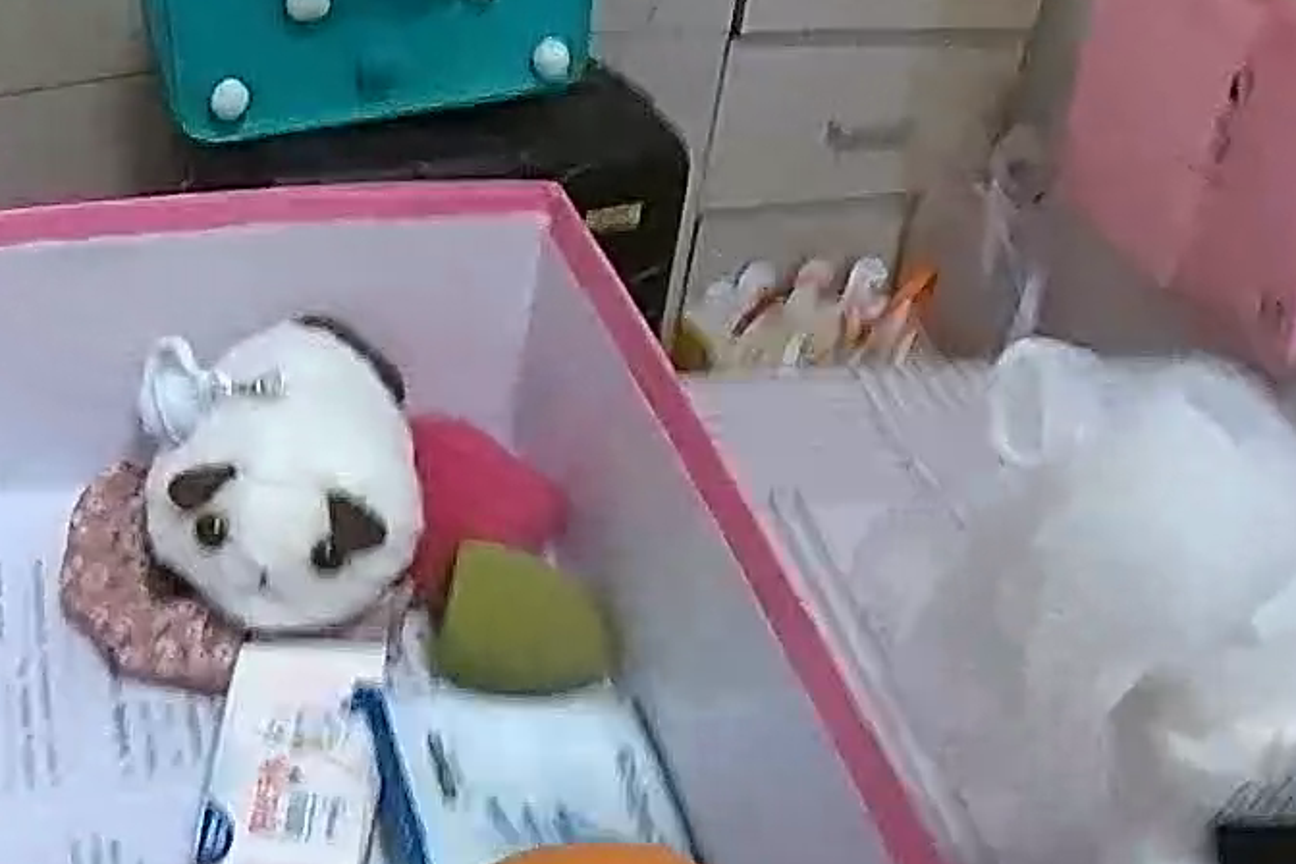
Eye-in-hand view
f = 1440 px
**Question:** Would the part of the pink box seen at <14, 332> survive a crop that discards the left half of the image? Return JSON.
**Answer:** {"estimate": "no"}

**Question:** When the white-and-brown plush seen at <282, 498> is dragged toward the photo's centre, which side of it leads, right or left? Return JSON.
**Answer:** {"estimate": "right"}

